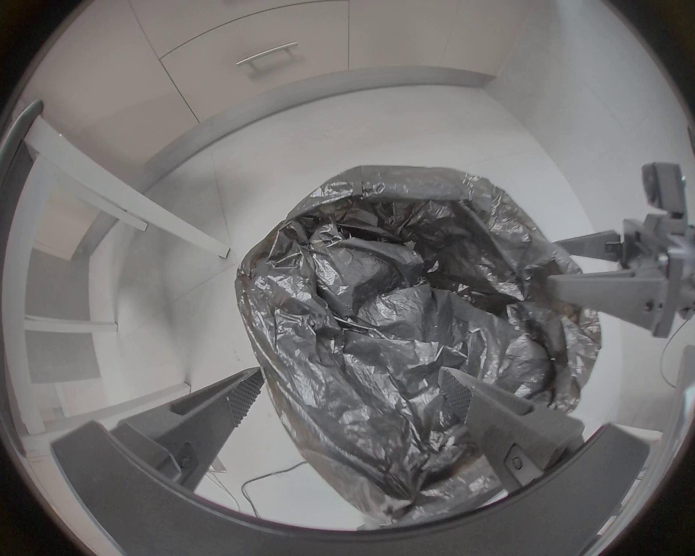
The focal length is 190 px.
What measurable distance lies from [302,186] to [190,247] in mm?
318

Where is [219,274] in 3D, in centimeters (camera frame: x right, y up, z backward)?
(-28.4, 1.0, -36.7)

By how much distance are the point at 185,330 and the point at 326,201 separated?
18.11 inches

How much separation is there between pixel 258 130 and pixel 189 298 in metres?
0.523

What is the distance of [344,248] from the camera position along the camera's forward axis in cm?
11.2

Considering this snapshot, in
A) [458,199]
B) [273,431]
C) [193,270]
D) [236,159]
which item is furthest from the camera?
[236,159]

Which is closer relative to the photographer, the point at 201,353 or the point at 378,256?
the point at 378,256

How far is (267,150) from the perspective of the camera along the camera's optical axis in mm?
434

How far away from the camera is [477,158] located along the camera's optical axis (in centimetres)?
43.6

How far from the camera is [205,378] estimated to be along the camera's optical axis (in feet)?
1.048

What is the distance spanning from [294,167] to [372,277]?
0.441m

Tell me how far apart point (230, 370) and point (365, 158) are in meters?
0.581

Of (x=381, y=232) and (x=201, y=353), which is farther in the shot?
(x=201, y=353)

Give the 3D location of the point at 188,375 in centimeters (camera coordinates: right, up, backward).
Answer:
(-36.4, -22.3, -31.9)

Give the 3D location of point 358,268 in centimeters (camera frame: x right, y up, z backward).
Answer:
(0.7, 0.6, -11.0)

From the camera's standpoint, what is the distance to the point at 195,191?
413mm

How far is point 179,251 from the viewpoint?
14.90 inches

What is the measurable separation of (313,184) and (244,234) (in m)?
0.195

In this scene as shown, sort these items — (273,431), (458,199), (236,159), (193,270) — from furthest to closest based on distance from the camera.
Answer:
1. (236,159)
2. (193,270)
3. (273,431)
4. (458,199)

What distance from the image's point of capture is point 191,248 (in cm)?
38.0

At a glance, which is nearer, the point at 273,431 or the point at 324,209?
the point at 324,209

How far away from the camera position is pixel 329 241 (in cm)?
11.2

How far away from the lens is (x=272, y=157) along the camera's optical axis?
0.428 m
